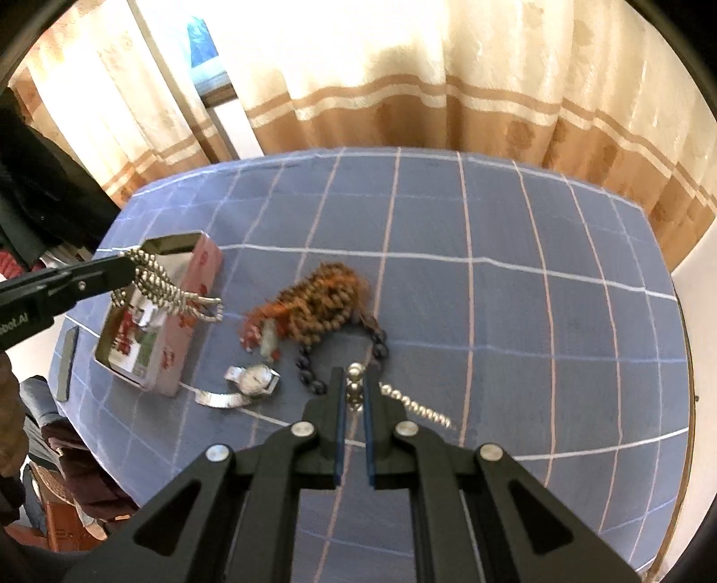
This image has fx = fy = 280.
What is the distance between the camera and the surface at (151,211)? 0.443 m
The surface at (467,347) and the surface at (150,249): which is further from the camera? the surface at (150,249)
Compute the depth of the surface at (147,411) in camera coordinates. 0.244 m
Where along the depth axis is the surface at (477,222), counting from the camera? 0.278 m
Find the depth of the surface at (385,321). 0.248 m
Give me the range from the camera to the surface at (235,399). 0.233 m
